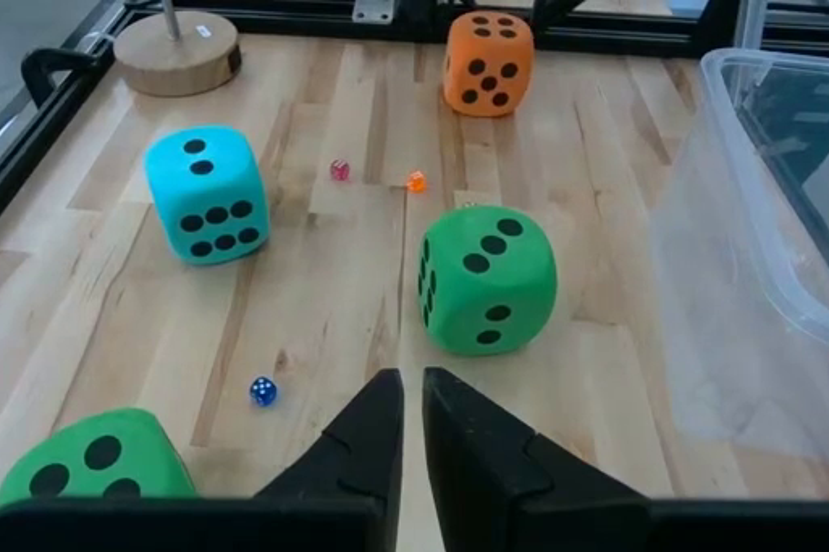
If a loop walks image rows from top to bottom, which of the orange die at 488,62 or the teal die at 202,167 does it hit first?
the orange die
If this shot were displayed unmirrored, unlike a selfie preview, is the bright green die at 485,252 on the left or right of the teal die at 202,167?
right
Rejecting the object shown higher in the frame, which of the orange die at 488,62 or the bright green die at 485,252 would be chosen?
the bright green die
If the picture were mirrored top-to-bottom, would the teal die at 202,167 then sit nearer the top edge than the bright green die at 485,252?
no
After rotating the picture a whole turn, is the orange die at 488,62 on the left or right of the teal die at 202,167?
right
Would the orange die at 488,62 need a longer hook than the bright green die at 485,252 to pull it in to the camera?
yes
